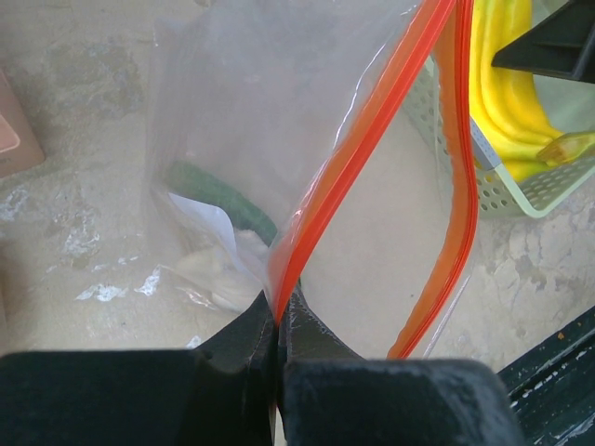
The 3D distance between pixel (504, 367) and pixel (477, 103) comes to 28.7 centimetres.
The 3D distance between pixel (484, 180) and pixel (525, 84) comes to 11.2 centimetres.
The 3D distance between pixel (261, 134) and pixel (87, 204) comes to 17.2 centimetres.
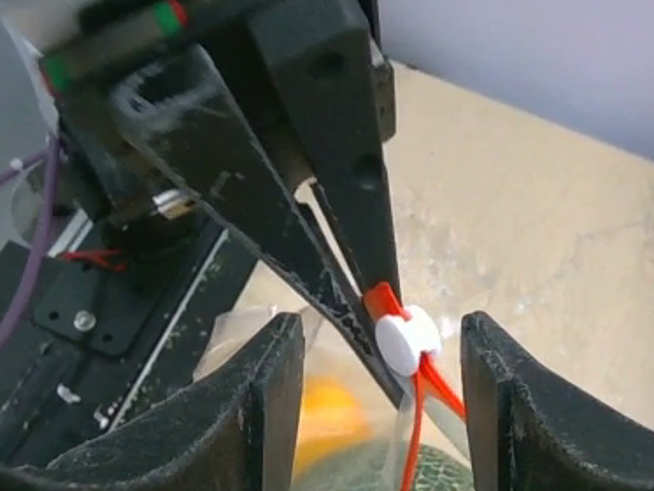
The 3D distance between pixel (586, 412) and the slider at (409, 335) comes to 8.2 centimetres.
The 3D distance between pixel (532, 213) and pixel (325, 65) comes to 46.1 centimetres.
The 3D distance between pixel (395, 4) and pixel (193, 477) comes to 62.2 centimetres.
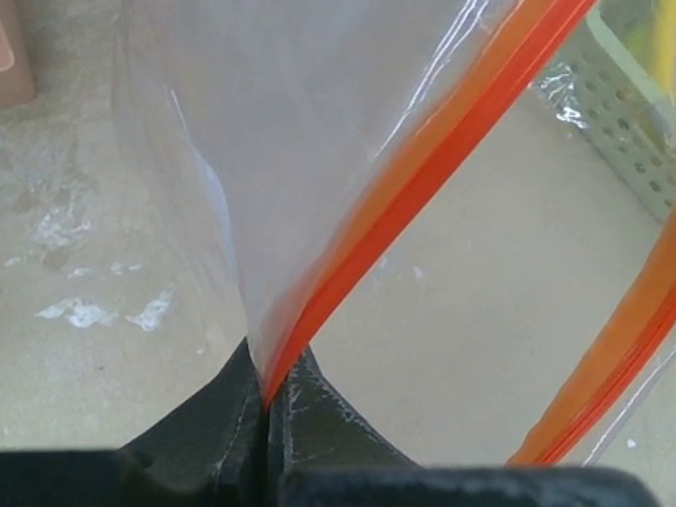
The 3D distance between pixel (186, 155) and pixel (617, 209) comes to 27.6 centimetres.
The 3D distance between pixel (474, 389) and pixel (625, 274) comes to 12.6 centimetres.
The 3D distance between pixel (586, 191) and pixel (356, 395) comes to 19.9 centimetres.
